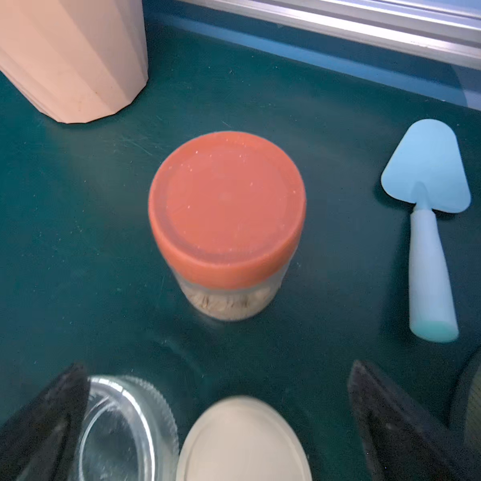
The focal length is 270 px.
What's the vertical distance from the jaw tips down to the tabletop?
~11.4 cm

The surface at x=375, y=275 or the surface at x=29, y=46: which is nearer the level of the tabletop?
The surface at x=375, y=275

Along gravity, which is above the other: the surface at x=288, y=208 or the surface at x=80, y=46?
The surface at x=288, y=208

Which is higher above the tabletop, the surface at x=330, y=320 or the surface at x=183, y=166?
The surface at x=183, y=166

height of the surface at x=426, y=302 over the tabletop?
~3.3 cm

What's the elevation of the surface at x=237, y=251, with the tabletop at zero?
~11.0 cm

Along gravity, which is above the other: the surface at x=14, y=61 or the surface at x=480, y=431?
The surface at x=14, y=61

